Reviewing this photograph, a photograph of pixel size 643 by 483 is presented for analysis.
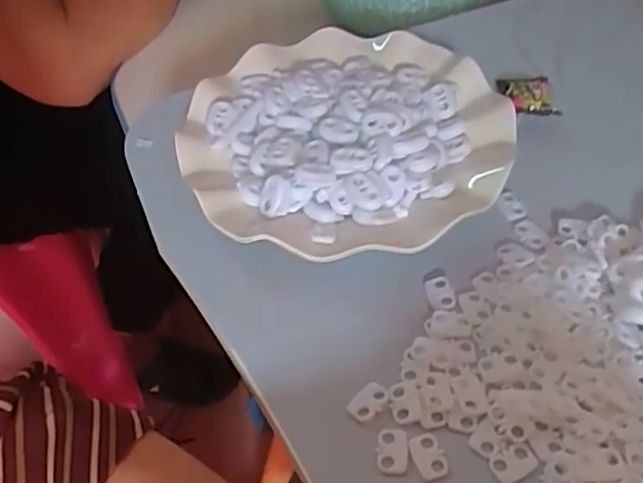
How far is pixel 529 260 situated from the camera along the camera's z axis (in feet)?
1.048

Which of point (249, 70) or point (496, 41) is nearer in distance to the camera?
point (249, 70)

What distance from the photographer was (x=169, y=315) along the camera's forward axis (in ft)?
3.074

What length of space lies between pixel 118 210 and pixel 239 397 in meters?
0.395

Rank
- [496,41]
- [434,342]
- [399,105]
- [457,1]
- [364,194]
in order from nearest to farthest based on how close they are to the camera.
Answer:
[434,342], [364,194], [399,105], [496,41], [457,1]

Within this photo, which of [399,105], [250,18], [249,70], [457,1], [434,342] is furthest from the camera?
[250,18]

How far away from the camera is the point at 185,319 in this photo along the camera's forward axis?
3.103ft

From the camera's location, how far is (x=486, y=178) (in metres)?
0.344

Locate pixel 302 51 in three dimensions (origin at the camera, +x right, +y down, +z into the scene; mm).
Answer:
(-12, -119, 416)

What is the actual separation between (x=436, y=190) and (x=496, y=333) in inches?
3.13

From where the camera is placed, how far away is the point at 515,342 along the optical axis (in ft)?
0.952

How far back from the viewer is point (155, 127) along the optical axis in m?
0.395

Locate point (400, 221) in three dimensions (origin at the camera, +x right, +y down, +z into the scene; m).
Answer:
(0.039, -0.010, 0.329)

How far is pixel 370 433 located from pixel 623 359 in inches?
4.31

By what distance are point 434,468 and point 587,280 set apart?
11.3 centimetres

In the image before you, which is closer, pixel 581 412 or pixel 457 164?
pixel 581 412

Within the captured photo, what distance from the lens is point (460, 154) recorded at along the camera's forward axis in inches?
13.93

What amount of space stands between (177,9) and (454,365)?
45.4 cm

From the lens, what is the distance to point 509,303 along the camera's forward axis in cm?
30.4

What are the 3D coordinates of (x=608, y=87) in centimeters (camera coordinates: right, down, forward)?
(17.6, -9.4, 40.8)

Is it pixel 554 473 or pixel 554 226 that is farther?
pixel 554 226

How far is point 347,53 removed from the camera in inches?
16.15

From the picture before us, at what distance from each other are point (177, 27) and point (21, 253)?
0.382m
